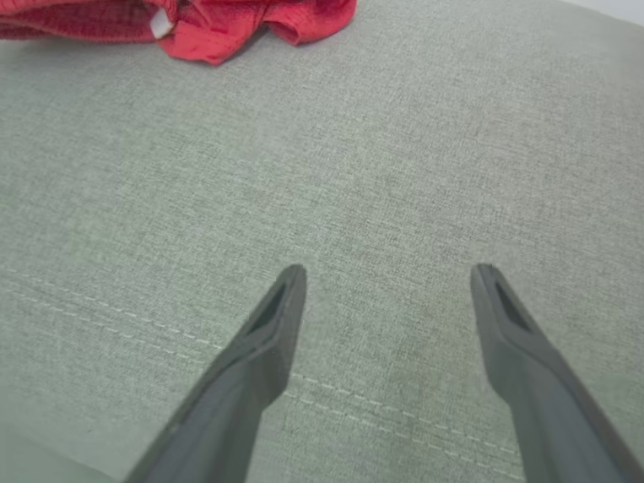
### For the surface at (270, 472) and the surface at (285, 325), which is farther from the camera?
The surface at (270, 472).

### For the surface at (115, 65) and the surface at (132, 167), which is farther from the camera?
The surface at (115, 65).

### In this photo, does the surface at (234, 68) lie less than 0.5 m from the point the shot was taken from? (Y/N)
Y.

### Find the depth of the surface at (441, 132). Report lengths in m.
About 0.212 m.

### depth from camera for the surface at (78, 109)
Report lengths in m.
About 0.228 m.

